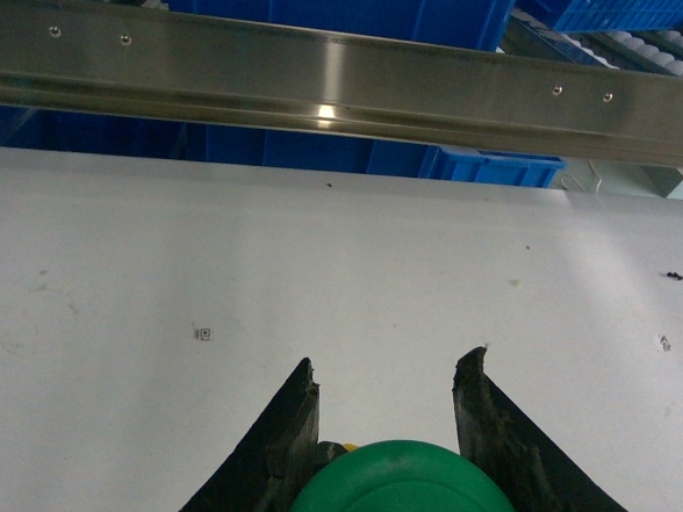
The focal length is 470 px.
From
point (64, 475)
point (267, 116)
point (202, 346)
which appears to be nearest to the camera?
point (64, 475)

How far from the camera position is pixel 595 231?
0.56 metres

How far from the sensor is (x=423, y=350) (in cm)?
41.6

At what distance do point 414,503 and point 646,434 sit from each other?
1.412ft

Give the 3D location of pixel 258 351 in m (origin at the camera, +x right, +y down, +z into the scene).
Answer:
(-0.070, 0.080, 0.389)

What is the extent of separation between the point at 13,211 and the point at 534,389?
1.697 feet

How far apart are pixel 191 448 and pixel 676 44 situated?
3.087 ft

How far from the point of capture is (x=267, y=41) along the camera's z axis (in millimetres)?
401

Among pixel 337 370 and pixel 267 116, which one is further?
pixel 267 116

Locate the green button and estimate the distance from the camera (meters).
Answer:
(404, 497), 0.069 meters

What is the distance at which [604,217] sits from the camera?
583 millimetres

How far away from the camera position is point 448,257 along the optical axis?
0.50 meters

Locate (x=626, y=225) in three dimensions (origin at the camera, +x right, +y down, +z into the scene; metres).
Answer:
(0.358, -0.038, 0.580)

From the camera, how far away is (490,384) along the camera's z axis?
0.08 m

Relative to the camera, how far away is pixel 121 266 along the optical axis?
0.43m

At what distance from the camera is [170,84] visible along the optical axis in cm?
42.7

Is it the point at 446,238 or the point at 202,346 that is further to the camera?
the point at 446,238
